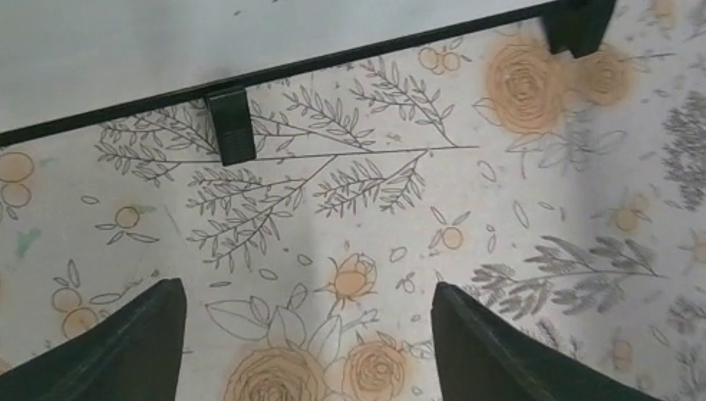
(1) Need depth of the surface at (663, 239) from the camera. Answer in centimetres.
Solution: 30
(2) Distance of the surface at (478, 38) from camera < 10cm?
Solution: no
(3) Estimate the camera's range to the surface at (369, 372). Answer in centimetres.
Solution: 25
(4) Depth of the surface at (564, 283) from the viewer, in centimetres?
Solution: 28
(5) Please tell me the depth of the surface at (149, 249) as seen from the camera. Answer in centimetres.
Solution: 22
